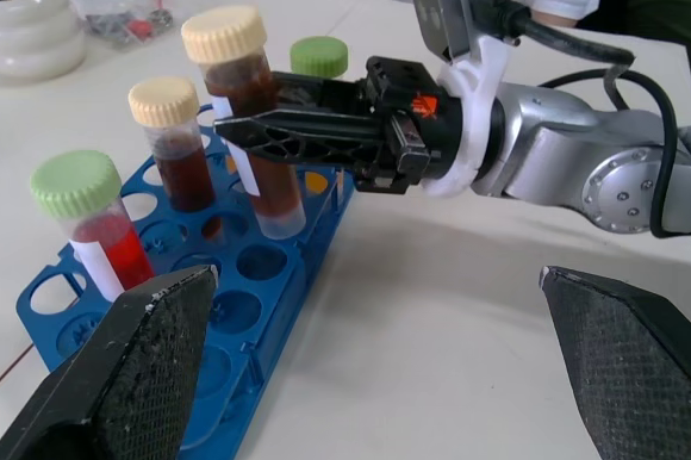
the cream cap seen at 219,36 vs the blue rack, which is further away
A: the cream cap
B: the blue rack
B
Is the cream cap seen at 219,36's width under 2 cm?
A: No
B: Yes
A
What depth does the camera see the green cap seen at 74,185 at?
A: 20 cm
B: 28 cm
C: 14 cm
D: 10 cm
A
